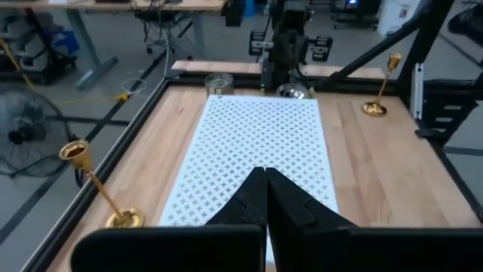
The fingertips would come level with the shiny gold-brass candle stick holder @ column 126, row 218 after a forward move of 26 cm.
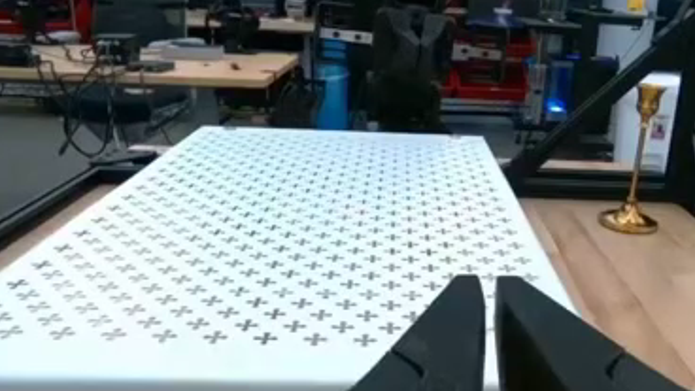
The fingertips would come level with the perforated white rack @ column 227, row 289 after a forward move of 11 cm.
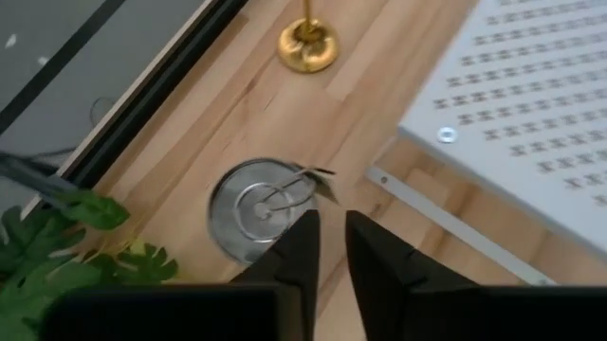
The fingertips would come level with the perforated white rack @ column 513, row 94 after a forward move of 8 cm.
